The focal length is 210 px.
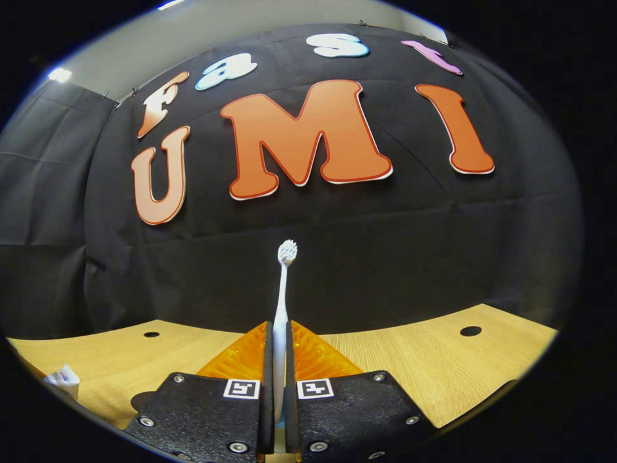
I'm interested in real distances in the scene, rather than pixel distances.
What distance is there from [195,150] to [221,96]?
0.655ft

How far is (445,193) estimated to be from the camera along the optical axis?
0.366m

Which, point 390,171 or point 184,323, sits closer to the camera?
point 390,171

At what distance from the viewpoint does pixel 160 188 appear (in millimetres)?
460

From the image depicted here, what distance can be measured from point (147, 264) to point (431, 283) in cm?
80.5

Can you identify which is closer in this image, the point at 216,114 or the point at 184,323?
the point at 216,114

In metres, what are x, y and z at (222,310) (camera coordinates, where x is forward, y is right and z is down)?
(0.474, -0.221, 0.238)

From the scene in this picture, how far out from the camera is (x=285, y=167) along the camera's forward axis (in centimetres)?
40.4

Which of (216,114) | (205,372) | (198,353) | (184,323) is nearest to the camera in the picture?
(205,372)

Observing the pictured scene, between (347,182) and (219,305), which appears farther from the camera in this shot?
(219,305)

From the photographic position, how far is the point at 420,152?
0.364 meters

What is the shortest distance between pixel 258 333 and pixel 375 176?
0.371 metres

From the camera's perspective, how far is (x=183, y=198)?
0.447m

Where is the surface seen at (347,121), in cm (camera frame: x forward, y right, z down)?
(37.4, 9.2, -26.3)

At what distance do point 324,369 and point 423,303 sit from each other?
43.4 centimetres

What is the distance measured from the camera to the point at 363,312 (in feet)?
1.386

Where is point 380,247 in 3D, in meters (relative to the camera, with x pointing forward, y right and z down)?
(0.402, 0.147, 0.036)

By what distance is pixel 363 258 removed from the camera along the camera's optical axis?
40.9 cm

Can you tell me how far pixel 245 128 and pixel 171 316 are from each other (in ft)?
2.205

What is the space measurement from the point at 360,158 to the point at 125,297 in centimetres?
84.5

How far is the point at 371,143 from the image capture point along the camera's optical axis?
37.4 centimetres

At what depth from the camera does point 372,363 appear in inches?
11.51

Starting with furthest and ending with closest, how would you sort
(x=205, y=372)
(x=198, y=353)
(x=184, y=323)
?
(x=184, y=323), (x=198, y=353), (x=205, y=372)
